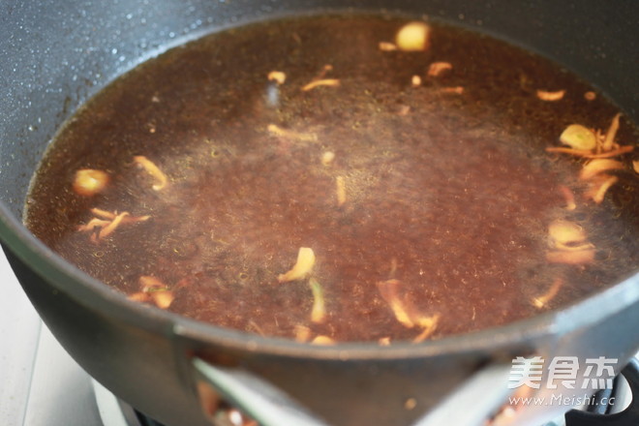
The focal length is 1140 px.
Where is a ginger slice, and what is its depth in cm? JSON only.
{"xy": [291, 134], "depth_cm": 48.6}
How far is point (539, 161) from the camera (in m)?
0.47
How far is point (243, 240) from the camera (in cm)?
43.5
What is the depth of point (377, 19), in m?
0.55
